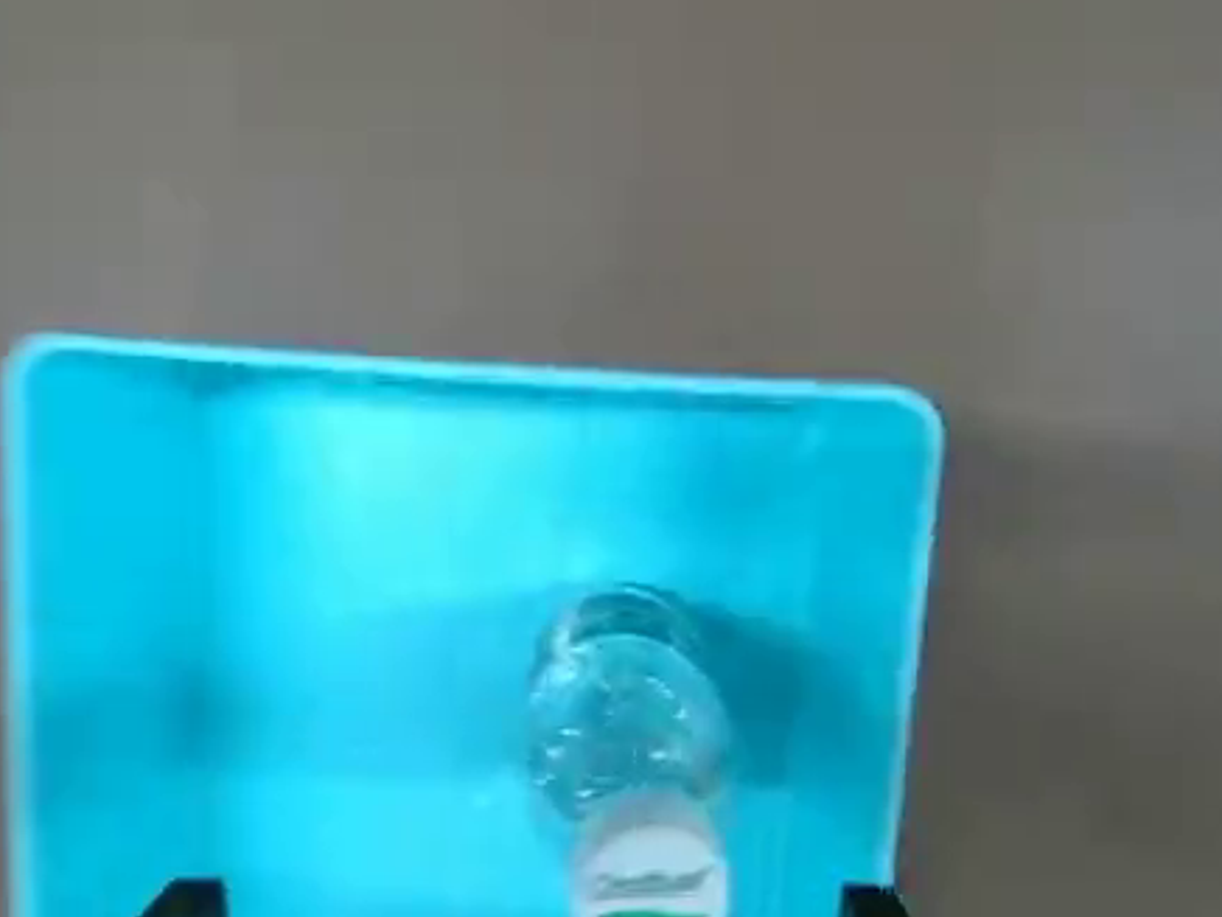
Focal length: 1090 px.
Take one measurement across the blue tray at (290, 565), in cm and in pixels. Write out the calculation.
True size: about 24.2 cm
Edges: (9, 765), (898, 820)
Size in pixels = sqrt((898 - 9)^2 + (820 - 765)^2) = 891 px
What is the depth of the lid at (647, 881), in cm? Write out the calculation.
True size: about 3.0 cm
Edges: (573, 881), (727, 881)
Size in pixels = 727 - 573 = 154 px
Depth = focal length * true size / size in pixels = 1090 * 3.0 / 154 = 21.2 cm
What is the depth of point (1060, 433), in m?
0.377
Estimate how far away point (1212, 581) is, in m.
0.385
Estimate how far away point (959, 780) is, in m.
0.396
